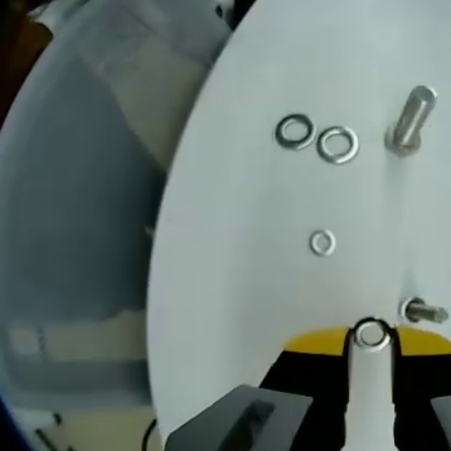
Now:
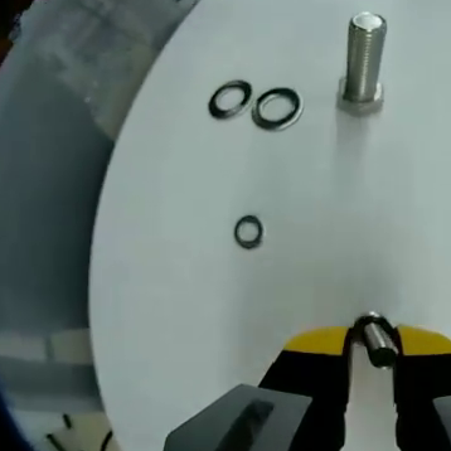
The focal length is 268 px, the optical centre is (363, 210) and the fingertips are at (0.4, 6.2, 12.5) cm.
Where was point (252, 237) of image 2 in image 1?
[325, 247]
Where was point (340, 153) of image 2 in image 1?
[389, 186]
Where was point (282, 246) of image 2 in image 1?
[347, 255]
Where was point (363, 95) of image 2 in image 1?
[407, 141]
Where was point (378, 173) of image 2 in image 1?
[416, 201]
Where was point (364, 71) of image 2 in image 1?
[412, 125]
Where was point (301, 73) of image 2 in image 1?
[353, 112]
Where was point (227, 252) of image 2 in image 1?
[301, 259]
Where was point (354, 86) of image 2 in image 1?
[401, 133]
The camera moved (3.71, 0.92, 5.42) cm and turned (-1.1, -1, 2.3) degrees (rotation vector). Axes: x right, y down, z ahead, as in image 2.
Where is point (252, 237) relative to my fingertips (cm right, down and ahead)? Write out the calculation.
In image 1: (325, 247)
Lens distortion: too large to triangulate
Depth ≈ 14.0 cm
Right of the camera ≈ -6.2 cm
Down from the camera ≈ 1.5 cm
From the fingertips = (right, down, depth) − fingertips = (-6.2, 1.5, 14.0) − (0.4, 6.2, 12.5) = (-6.6, -4.7, 1.5) cm
Between the fingers? no
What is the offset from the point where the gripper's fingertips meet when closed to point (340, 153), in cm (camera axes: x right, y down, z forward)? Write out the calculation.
In image 1: (389, 186)
Lens distortion: small
With the camera's turn undone = (389, 186) rotated by (1.1, 1, -2.3) degrees = (393, 180)
Disparity in x = 393 − 340 = 53 px
Pixels from centre = 393 − 363 = 30 px
Depth = (focal length × move right − pixels from centre × move ahead) ÷ disparity = (268 × 3.71 − 30 × 5.42) ÷ 53 = (994.28 − 162.6) ÷ 53 = 831.68 ÷ 53 = 15.7 cm
Right of the camera ≈ -1.3 cm
Down from the camera ≈ -3.5 cm
From the fingertips = (right, down, depth) − fingertips = (-1.3, -3.5, 15.7) − (0.4, 6.2, 12.5) = (-1.7, -9.7, 3.2) cm
Between the fingers? no
